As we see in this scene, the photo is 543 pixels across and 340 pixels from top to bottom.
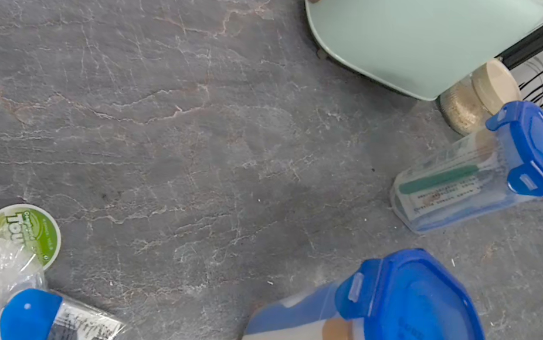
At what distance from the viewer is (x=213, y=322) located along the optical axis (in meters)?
0.292

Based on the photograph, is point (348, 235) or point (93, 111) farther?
point (348, 235)

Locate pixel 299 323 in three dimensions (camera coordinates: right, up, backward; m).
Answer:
(0.016, -0.089, -0.240)

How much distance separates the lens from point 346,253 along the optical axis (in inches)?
15.91

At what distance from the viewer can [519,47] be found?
0.868 metres

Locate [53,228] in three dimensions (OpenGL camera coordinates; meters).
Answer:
(-0.146, -0.037, -0.244)

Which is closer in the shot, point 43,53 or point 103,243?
point 103,243

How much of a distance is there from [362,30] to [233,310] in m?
0.322

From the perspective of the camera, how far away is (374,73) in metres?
0.518

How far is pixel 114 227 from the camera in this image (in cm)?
27.7

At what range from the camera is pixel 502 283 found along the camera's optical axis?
1.795ft

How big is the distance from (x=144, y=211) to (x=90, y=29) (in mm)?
158

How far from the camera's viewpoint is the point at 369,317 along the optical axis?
19.3 centimetres

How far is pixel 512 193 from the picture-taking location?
392 millimetres

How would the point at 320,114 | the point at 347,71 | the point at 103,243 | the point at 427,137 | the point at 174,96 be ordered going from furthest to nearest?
the point at 427,137 > the point at 347,71 > the point at 320,114 > the point at 174,96 > the point at 103,243

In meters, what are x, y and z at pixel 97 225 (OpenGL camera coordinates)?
(-0.127, -0.038, -0.269)

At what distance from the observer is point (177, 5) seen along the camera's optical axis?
40.3cm

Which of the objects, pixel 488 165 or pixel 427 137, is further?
pixel 427 137

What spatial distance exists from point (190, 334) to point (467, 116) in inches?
19.82

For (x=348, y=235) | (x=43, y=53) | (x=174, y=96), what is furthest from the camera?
(x=348, y=235)

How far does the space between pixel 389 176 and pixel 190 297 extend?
0.983 feet

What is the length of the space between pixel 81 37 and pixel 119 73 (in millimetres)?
41

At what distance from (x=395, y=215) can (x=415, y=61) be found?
0.576 feet
